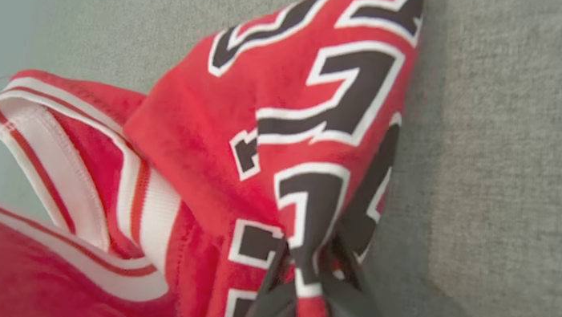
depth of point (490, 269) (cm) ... 9.3
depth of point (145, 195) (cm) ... 14.3
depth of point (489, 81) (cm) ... 10.1
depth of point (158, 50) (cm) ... 21.9
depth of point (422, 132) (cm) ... 11.1
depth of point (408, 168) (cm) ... 11.2
